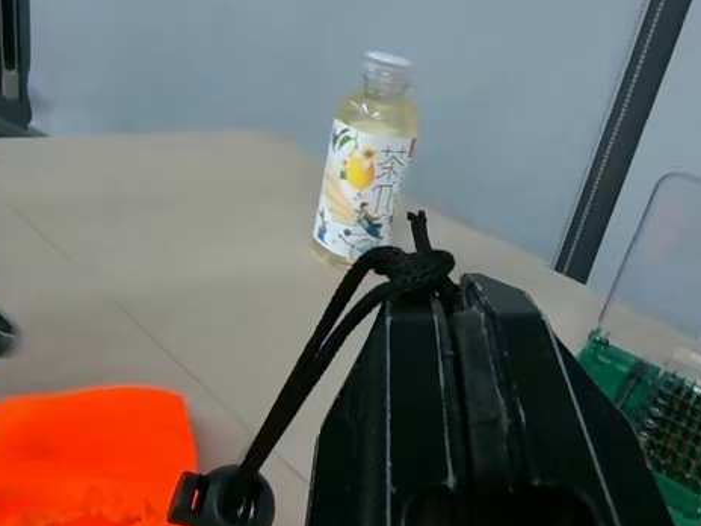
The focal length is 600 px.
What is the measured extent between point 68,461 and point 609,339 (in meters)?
0.357

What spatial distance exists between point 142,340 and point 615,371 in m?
0.318

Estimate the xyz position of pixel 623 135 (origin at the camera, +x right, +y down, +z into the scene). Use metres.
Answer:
(0.324, -0.152, 0.686)

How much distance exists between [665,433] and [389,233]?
0.828 ft

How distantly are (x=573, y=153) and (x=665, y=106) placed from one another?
11.8 cm

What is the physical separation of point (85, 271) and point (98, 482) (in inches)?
8.86

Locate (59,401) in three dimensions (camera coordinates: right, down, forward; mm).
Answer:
(-131, 62, 278)

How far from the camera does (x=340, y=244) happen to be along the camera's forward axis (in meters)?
0.491

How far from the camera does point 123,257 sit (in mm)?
457

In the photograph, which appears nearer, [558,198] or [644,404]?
[644,404]

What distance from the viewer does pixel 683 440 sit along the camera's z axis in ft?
1.136

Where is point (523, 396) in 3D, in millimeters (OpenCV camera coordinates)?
(19, 15, 64)

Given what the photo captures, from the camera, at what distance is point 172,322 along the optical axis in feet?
1.292

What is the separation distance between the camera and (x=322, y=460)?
0.214 ft

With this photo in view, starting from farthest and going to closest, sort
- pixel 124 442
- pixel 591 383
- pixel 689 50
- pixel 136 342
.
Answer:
1. pixel 689 50
2. pixel 136 342
3. pixel 124 442
4. pixel 591 383

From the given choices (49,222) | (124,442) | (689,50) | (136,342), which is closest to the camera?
(124,442)

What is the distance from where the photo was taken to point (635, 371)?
41.1 cm

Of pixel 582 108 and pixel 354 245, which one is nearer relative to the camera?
pixel 354 245

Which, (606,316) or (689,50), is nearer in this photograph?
(606,316)

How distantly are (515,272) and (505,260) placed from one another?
1.08 inches

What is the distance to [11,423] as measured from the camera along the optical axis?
26.3 cm

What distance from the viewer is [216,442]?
0.309 meters

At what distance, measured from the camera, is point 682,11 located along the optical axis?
630 mm
